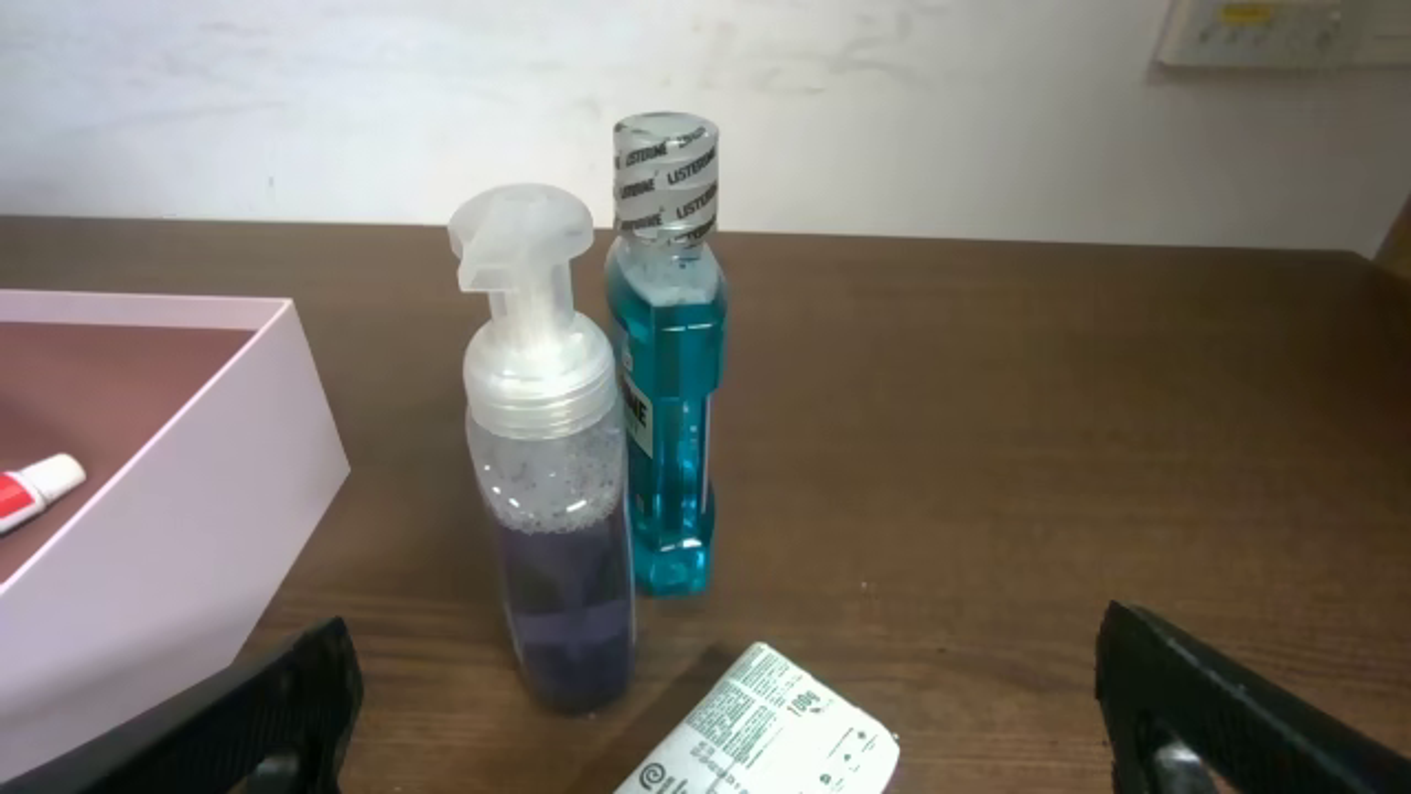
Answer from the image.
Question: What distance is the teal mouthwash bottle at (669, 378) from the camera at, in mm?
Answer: approximately 222 millimetres

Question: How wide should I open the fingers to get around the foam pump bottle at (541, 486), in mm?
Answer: approximately 42 millimetres

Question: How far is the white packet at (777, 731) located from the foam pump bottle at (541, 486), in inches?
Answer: approximately 4.0 inches

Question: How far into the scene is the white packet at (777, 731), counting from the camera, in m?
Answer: approximately 0.209 metres

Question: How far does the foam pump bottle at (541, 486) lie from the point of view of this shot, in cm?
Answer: approximately 18.8 centimetres

